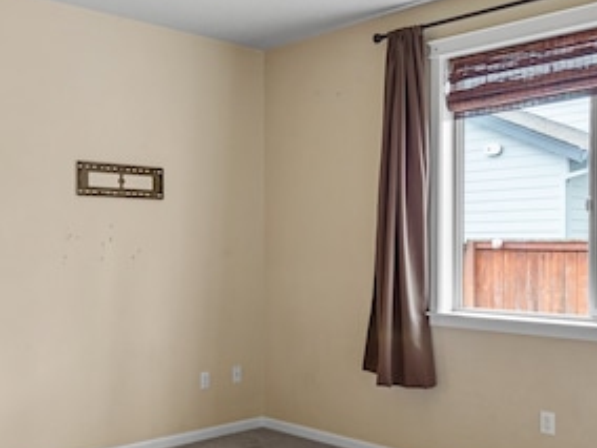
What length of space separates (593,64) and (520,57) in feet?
1.26

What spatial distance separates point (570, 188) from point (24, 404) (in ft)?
9.95

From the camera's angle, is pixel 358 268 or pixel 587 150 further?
pixel 358 268

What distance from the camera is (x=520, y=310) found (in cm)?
425

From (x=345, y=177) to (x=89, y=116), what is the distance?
1.64 meters

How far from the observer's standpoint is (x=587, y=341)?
12.7 feet

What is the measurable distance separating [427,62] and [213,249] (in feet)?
5.72

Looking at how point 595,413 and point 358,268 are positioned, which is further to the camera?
point 358,268

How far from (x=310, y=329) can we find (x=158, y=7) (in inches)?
88.8

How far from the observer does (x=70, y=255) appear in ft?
13.5

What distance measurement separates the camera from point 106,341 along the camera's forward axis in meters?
4.30

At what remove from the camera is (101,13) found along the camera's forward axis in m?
4.29

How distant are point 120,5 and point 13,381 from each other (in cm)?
219

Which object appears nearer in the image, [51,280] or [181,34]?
[51,280]

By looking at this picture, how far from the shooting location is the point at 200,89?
489 centimetres

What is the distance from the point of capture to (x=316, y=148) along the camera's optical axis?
499 centimetres

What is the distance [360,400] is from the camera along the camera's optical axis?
15.5 ft

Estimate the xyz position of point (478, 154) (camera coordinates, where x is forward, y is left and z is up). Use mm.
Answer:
(4435, -959, 381)

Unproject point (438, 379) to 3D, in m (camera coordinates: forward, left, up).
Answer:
(4.38, -0.75, -0.87)

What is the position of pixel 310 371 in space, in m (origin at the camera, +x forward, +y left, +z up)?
(5.01, -0.06, -0.97)

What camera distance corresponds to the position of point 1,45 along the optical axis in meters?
3.79
